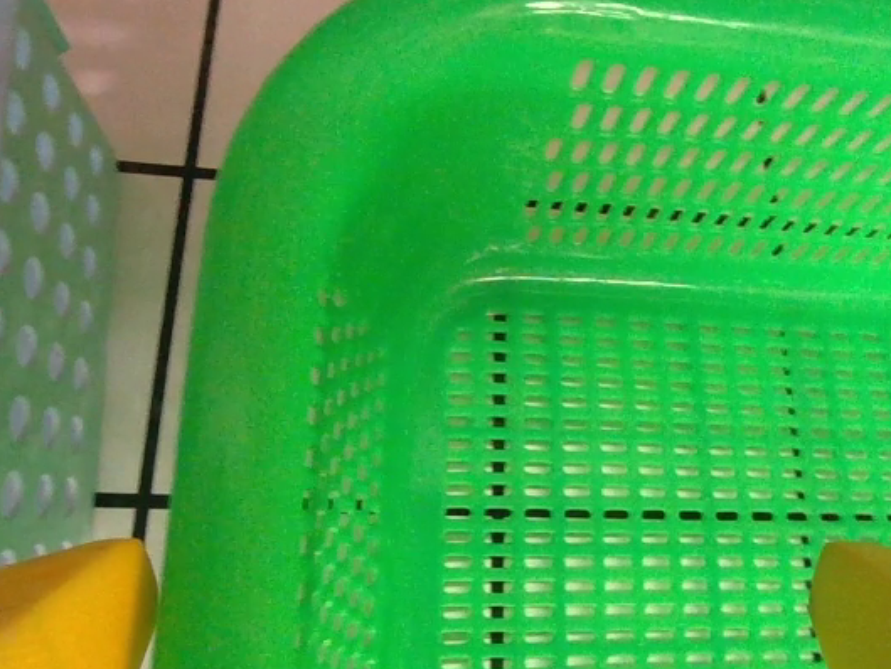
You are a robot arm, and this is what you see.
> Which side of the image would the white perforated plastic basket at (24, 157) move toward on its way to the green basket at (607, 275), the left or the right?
right
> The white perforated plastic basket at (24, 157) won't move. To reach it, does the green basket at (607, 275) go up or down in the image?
up
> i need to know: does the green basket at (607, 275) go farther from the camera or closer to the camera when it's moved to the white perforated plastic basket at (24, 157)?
closer
